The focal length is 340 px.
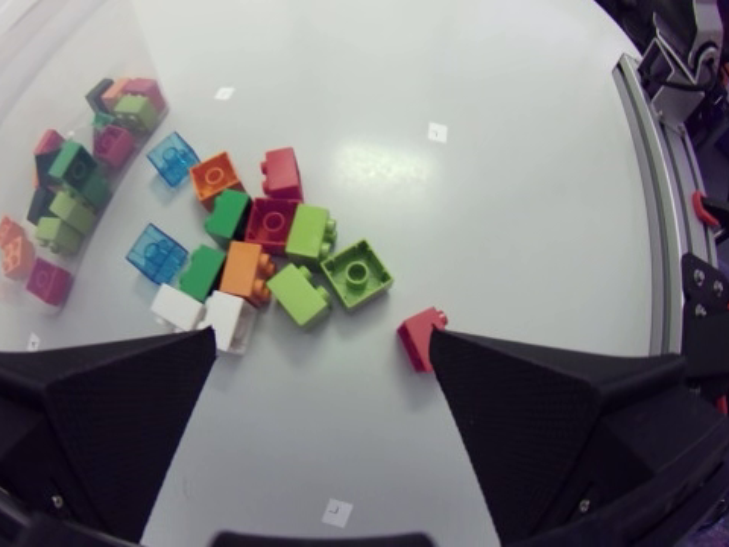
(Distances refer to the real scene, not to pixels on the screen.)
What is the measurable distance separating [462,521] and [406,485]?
51mm

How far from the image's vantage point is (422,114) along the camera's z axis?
263 millimetres

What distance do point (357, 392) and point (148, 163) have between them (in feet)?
0.82

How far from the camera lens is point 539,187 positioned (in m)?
0.25

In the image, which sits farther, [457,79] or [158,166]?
[457,79]

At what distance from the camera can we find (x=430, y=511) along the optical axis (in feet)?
0.59

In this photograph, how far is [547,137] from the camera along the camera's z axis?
0.864 feet

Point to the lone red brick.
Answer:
(422,338)

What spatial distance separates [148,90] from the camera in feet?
0.72

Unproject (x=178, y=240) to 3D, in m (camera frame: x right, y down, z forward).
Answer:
(-0.135, -0.023, 0.225)

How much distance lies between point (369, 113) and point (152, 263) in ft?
0.67

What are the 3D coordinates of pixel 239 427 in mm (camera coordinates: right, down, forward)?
(-75, 98, 190)

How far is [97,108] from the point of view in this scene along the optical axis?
0.17 m

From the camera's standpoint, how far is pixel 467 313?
217mm

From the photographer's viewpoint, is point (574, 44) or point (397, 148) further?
point (574, 44)

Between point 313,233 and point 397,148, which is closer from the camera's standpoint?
point 313,233

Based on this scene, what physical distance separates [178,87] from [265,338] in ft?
0.87

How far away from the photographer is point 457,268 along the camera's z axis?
0.740ft
